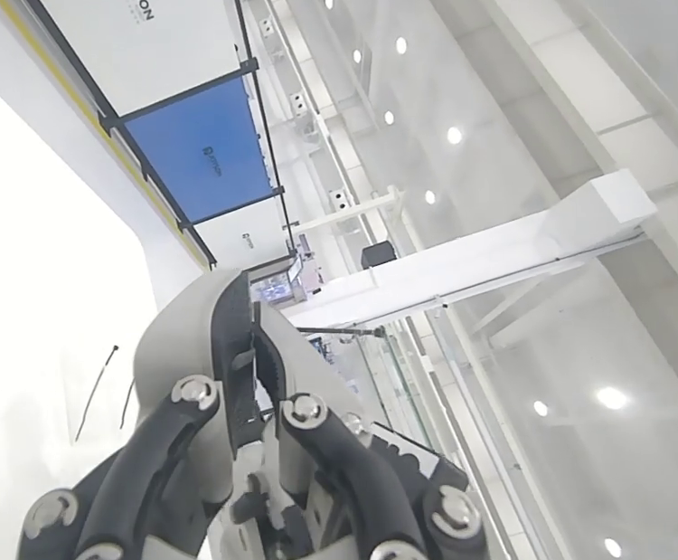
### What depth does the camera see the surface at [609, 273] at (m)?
Approximately 3.31 metres.

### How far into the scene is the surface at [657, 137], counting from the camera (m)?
The camera is 2.91 metres from the surface at [657, 137].

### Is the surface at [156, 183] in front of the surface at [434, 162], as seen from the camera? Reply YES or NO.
YES

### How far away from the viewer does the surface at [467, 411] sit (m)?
Looks like 5.28 metres.

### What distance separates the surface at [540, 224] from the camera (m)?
Maybe 3.08 metres.

